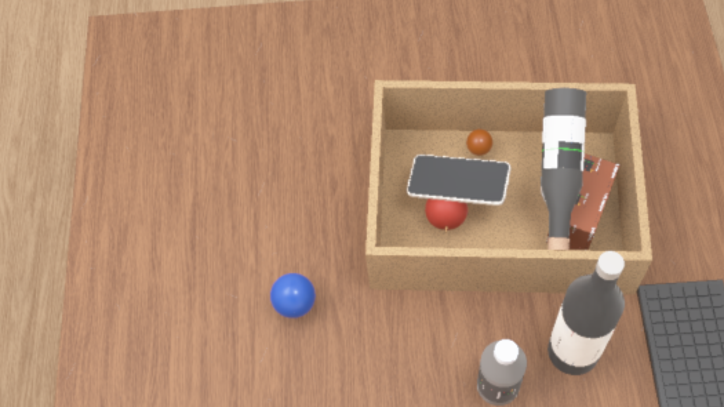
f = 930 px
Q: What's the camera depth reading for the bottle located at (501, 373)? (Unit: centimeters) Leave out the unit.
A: 121
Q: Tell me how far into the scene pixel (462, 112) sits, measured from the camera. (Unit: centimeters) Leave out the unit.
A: 149
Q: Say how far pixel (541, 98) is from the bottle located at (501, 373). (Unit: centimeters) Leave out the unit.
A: 46
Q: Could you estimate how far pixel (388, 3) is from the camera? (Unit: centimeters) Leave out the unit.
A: 168
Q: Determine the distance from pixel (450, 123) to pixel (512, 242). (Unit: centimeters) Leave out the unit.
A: 23
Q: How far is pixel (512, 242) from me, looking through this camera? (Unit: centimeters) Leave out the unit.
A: 143
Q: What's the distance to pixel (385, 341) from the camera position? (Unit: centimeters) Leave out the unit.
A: 137
